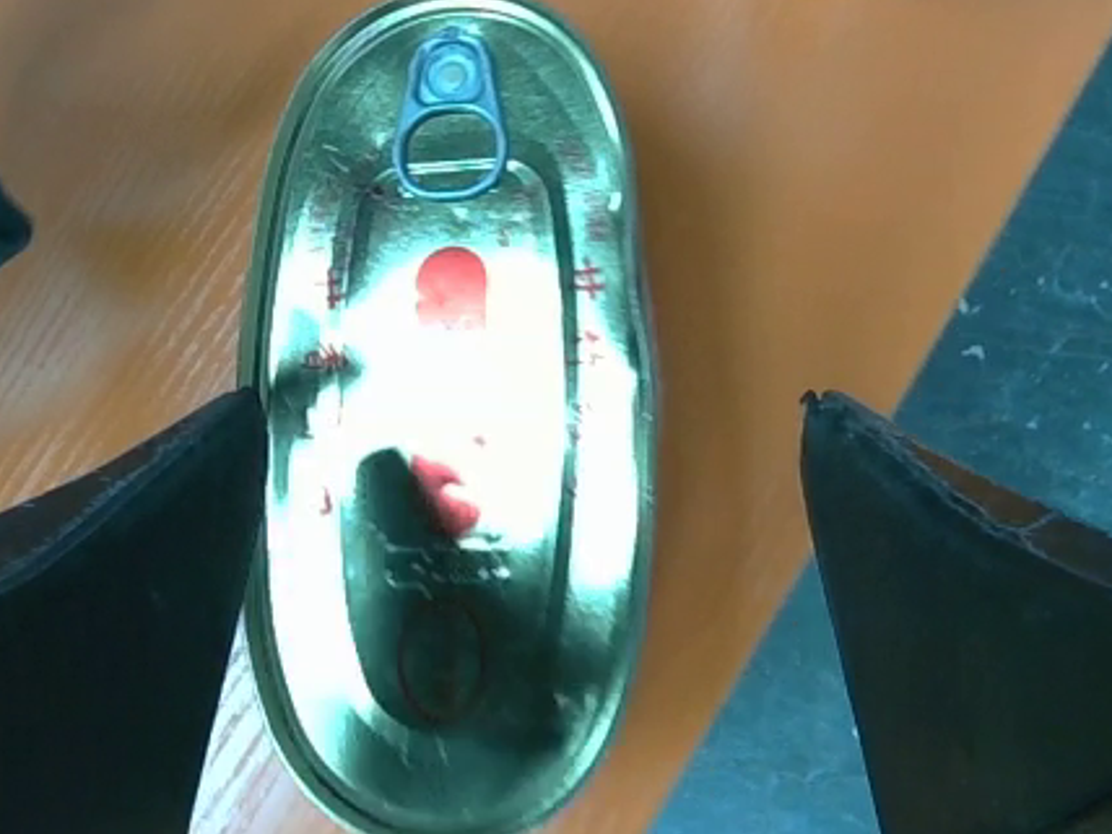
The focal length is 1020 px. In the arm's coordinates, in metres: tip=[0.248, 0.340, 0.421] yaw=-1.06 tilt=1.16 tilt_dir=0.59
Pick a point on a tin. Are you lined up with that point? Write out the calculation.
Tin: pixel (448, 341)
Spot straight below the gripper: (553, 446)
Offset right in the picture ≈ -0.018 m
Offset up in the picture ≈ 0.018 m
Picture right, in the arm's axes = (cos(yaw), sin(yaw)) = (cos(-1.06), sin(-1.06)) = (0.489, -0.872)
Picture up, in the arm's axes = (-sin(yaw), cos(yaw)) = (0.872, 0.489)
Move = offset right × picture right + offset up × picture up = -0.018 × (0.489, -0.872) + 0.018 × (0.872, 0.489) = (0.007, 0.024) m
New position = tip + move = (0.248, 0.340) + (0.007, 0.024) = (0.255, 0.364) m
Distance to move = √(0.007² + 0.024²) = 0.025 m
Lined up (within 0.02 m)? 0.025 ≥ 0.02, so no
